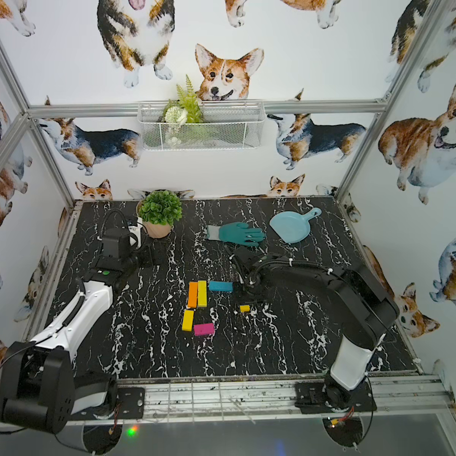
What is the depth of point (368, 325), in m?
0.489
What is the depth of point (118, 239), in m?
0.645
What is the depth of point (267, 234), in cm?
111.9
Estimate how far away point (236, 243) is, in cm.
109.4
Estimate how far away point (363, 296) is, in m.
0.552
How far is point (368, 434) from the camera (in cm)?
69.8
